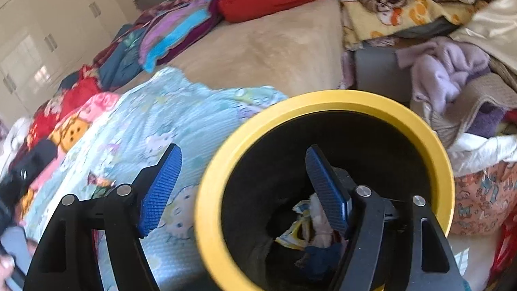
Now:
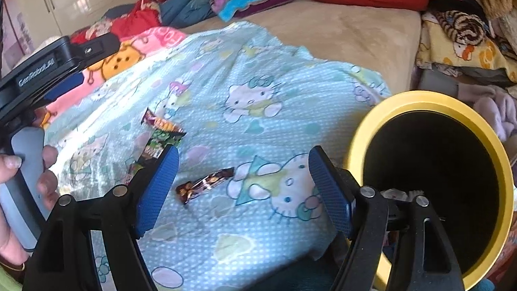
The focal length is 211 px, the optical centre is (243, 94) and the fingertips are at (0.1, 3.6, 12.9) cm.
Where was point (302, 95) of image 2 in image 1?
[192, 132]
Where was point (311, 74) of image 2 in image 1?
[200, 111]
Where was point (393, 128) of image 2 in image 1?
[273, 143]
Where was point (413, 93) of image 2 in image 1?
[283, 103]
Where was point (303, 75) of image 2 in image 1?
[194, 113]
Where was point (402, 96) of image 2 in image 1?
[270, 111]
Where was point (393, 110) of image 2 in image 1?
[258, 130]
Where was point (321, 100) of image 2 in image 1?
[207, 133]
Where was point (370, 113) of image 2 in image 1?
[227, 141]
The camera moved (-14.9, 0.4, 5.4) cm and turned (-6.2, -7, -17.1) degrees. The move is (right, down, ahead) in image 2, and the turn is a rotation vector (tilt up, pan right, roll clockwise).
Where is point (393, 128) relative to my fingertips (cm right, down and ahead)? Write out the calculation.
Same point in image 1: (273, 143)
Lens distortion: too large to triangulate
Depth by eye: about 22.4 cm
Right of the camera: about 19.8 cm
Down from the camera: about 4.5 cm
From the fingertips = (right, down, depth) - fingertips = (19.8, 4.5, 22.4) - (0.1, 3.6, 12.9) = (19.7, 0.9, 9.5) cm
Between the fingers? no
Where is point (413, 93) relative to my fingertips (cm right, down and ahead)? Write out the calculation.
Same point in image 1: (283, 103)
Lens distortion: too large to triangulate
Depth by eye: about 22.1 cm
Right of the camera: about 23.5 cm
Down from the camera: about -0.1 cm
From the fingertips = (right, down, depth) - fingertips = (23.5, -0.1, 22.1) - (0.1, 3.6, 12.9) = (23.4, -3.7, 9.2) cm
Between the fingers? no
